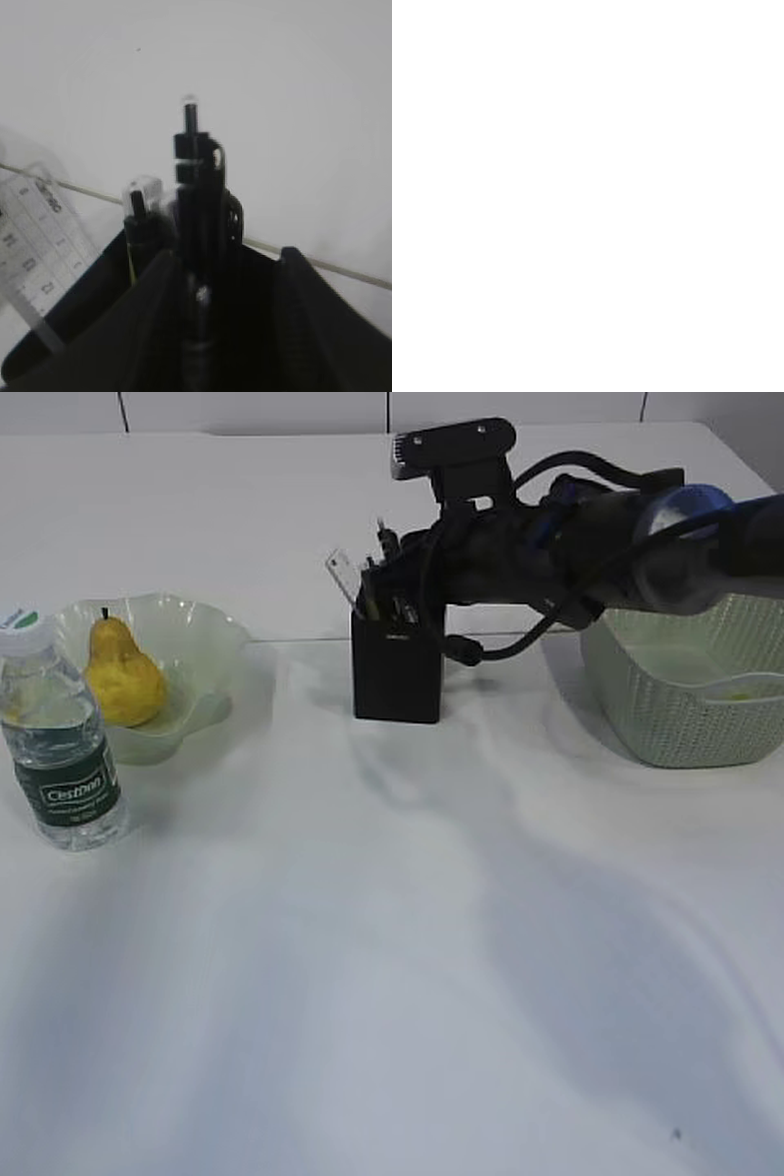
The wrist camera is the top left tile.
How far should the end effector advance along its axis to be level with the knife near 142,202?
A) 3.2 centimeters
B) 6.8 centimeters
Answer: A)
Find the left/right offset of the knife near 142,202 relative to the tips of the gripper.
A) 2.7 centimeters right
B) 2.7 centimeters left
Answer: B)
